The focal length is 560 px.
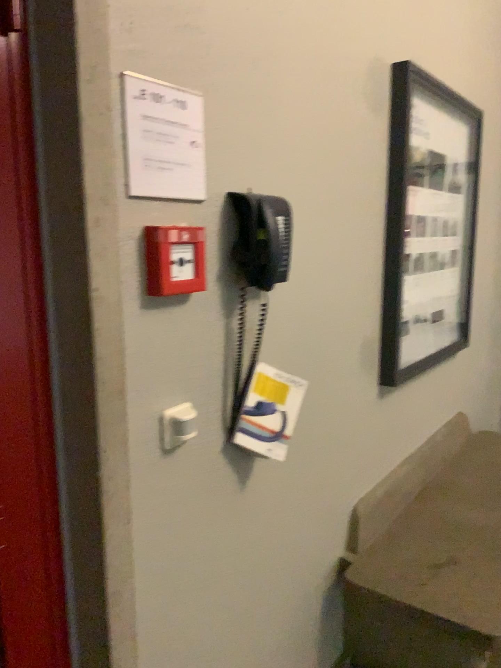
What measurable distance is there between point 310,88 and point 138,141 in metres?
0.63

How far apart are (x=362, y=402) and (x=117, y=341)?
3.77ft

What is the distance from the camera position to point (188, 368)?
3.88 feet

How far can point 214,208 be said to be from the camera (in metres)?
1.19

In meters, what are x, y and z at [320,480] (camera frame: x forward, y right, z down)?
(1.71, 0.22, 0.47)

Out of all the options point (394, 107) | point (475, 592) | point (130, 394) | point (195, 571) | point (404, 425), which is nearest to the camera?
point (130, 394)

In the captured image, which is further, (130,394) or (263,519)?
(263,519)

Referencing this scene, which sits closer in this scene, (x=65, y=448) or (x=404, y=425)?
(x=65, y=448)

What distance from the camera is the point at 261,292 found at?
132 centimetres

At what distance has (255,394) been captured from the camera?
52.8 inches

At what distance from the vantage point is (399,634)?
1.86 metres

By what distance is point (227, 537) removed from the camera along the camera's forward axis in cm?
135

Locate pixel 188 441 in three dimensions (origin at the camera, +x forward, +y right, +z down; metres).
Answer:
(1.19, -0.13, 0.24)

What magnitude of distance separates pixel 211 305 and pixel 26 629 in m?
0.70

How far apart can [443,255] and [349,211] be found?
2.72 ft

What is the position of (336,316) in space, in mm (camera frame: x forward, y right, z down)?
(1696, 265, -33)

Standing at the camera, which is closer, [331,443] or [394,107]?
[331,443]

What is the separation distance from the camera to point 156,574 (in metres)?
1.15

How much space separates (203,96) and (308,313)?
65cm

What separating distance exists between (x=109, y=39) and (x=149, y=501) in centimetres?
85

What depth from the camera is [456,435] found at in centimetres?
273

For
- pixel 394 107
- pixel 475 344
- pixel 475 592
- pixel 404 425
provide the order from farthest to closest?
pixel 475 344 → pixel 404 425 → pixel 394 107 → pixel 475 592

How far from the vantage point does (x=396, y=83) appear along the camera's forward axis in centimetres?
185
